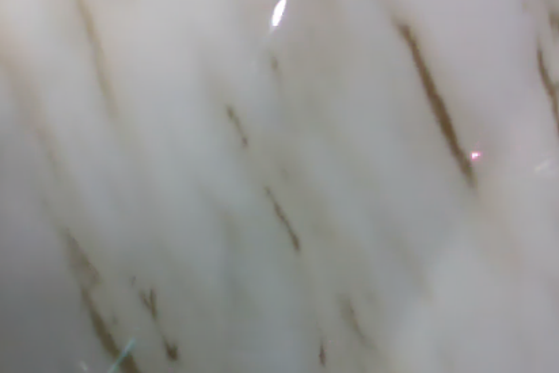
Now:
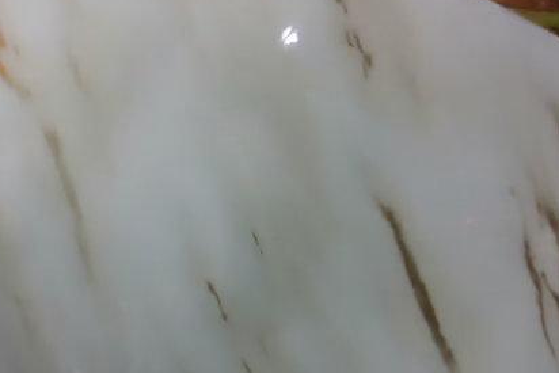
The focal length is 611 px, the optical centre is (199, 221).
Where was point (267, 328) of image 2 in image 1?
[291, 157]
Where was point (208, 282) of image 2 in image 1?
[231, 113]
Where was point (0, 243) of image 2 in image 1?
[23, 80]
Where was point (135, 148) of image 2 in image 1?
out of view
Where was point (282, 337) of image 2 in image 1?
[306, 165]
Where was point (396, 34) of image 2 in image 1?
out of view
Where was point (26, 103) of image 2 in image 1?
out of view
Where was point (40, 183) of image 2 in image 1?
[61, 20]
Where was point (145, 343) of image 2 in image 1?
[169, 175]
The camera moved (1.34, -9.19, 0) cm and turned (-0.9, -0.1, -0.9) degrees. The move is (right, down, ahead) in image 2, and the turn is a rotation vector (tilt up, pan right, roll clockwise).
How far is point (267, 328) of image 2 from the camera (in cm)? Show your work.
In image 1: (291, 157)
Lens distortion: small
Corrected for the turn = (291, 157) rotated by (0.9, 0.1, 0.9) degrees = (293, 149)
Shift in y = 149 - 328 = -179 px
Pixels from centre = 149 - 221 = -72 px
Depth = (focal length × move down - pixels from centre × move ahead) / shift = (611 × (-9.19) - (-72) × 0) / (-179) = (-5615.09 - 0) / (-179) = -5615.09 / (-179) = 31.4 cm
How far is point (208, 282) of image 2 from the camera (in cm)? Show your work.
In image 1: (231, 113)
Lens distortion: small
Corrected for the turn = (231, 113) rotated by (0.9, 0.1, 0.9) degrees = (234, 104)
Shift in y = 104 - 282 = -178 px
Pixels from centre = 104 - 221 = -117 px
Depth = (focal length × move down - pixels from centre × move ahead) / shift = (611 × (-9.19) - (-117) × 0) / (-178) = (-5615.09 - 0) / (-178) = -5615.09 / (-178) = 31.5 cm
